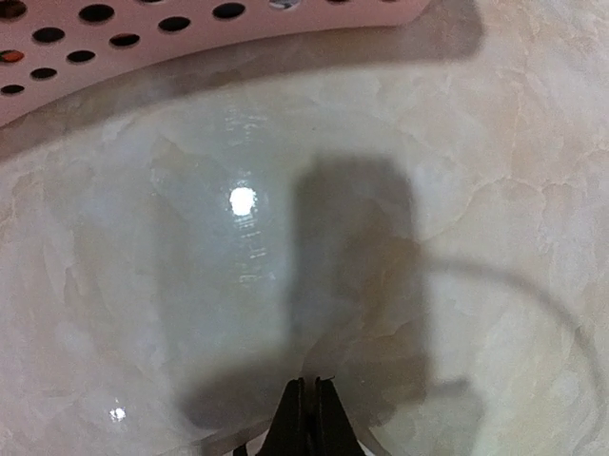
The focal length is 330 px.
<question>Distance of the spot at pixel x=340, y=337 relative to the spot at pixel x=25, y=186 in centimeters?</question>
<answer>12.8</answer>
<question>Give an estimate of the distance between the spot at pixel x=171, y=400 and the spot at pixel x=252, y=370. [centimeters]</question>
<answer>3.3</answer>
<question>What's the camera's distance to the spot at pixel x=277, y=28 in centimeters?</question>
<answer>8.4</answer>
